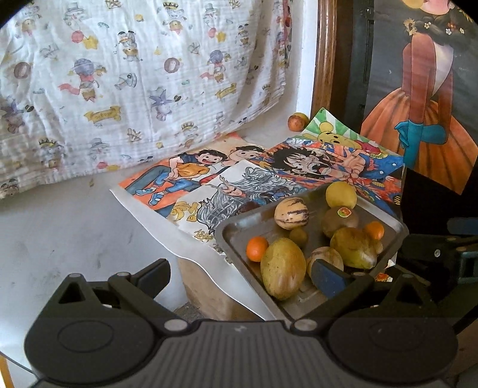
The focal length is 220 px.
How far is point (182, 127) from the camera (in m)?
0.472
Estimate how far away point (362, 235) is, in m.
0.263
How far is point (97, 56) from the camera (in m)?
0.265
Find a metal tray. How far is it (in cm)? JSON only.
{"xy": [236, 236], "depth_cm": 33.0}
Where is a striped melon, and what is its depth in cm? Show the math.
Position in the image: (291, 213)
Opposite edges: (274, 219), (307, 207)
Apparent size = sqrt((307 - 274)^2 + (219 - 207)^2) = 35 px
Actual size: about 5.3 cm
Distance = focal length * actual size / apparent size = 220 * 5.3 / 35 = 33.3 cm
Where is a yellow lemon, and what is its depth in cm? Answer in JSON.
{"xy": [341, 195], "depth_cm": 36.6}
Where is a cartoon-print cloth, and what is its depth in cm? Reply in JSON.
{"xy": [134, 75], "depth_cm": 33.7}
